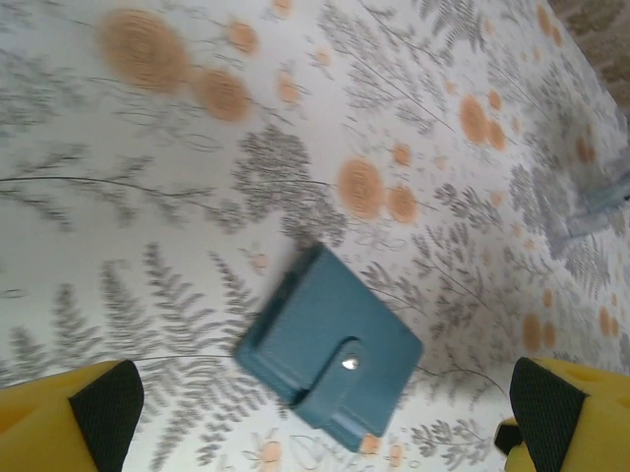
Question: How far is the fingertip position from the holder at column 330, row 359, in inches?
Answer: About 4.7 inches

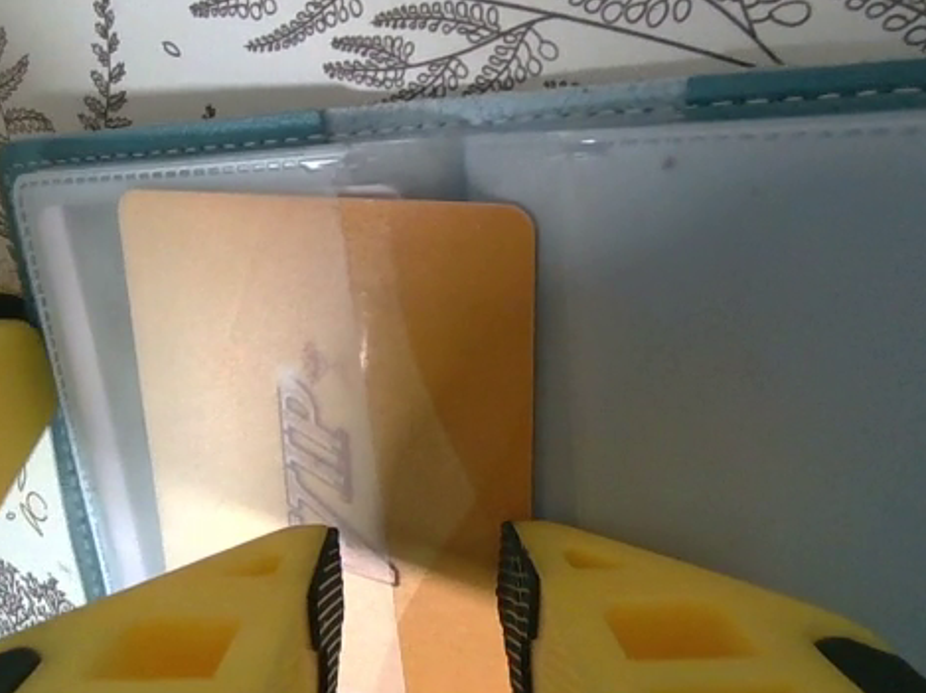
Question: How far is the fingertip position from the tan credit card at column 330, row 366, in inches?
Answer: About 1.0 inches

